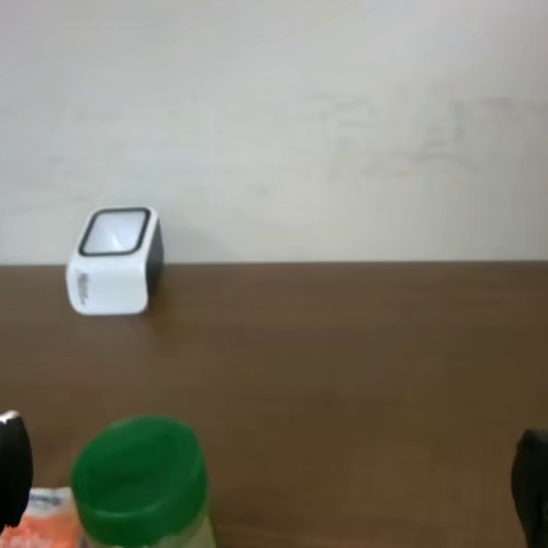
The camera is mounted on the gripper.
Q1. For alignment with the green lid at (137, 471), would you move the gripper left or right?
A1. left

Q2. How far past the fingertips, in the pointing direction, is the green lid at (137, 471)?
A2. ~10.9 centimeters

